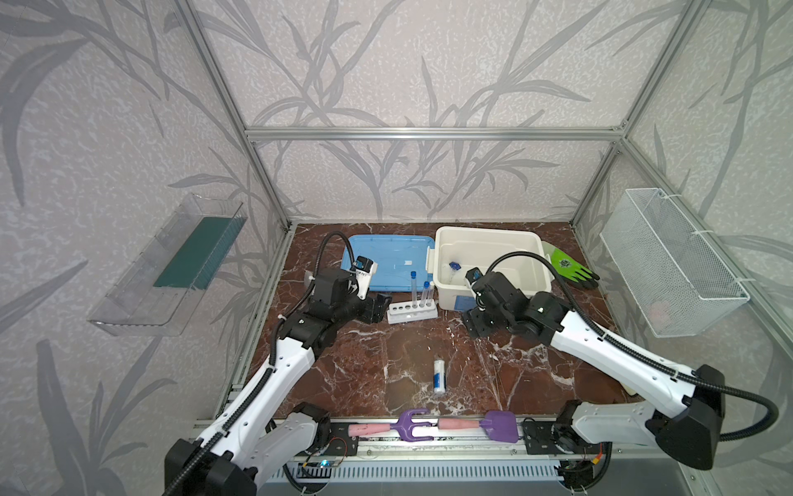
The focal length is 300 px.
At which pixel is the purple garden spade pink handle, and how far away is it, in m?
(500, 426), 0.775 m
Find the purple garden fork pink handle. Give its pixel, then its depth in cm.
(404, 425), 76.3 cm
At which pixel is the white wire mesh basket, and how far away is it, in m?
(674, 294), 0.784 m
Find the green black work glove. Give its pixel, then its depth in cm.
(563, 265), 109.4 cm
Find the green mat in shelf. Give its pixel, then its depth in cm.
(207, 246), 67.2 cm
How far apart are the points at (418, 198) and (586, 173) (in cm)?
63.3
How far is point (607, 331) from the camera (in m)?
0.479
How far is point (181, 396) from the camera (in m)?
0.747
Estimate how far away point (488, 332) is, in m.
0.684
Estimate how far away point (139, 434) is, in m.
0.633
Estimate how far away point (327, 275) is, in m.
0.599
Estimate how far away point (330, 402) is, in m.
0.817
